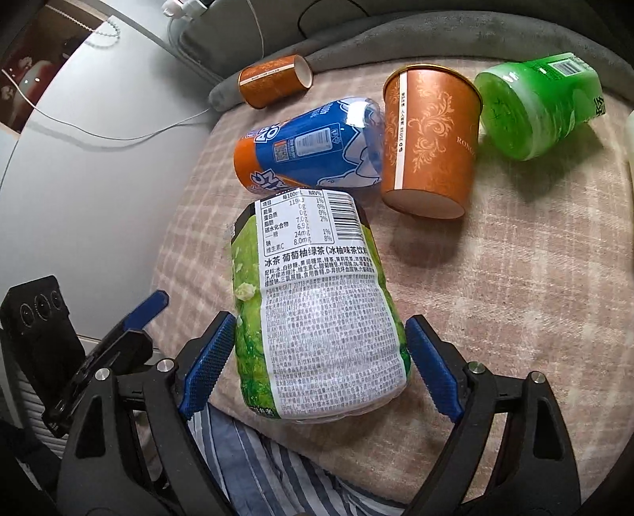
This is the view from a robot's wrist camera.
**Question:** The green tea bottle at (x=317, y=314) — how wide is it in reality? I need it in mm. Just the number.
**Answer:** 63

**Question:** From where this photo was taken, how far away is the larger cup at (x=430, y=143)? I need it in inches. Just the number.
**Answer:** 4.1

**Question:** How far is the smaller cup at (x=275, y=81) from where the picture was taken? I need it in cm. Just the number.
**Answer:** 25.0

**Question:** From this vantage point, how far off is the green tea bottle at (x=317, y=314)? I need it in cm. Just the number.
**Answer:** 8.4

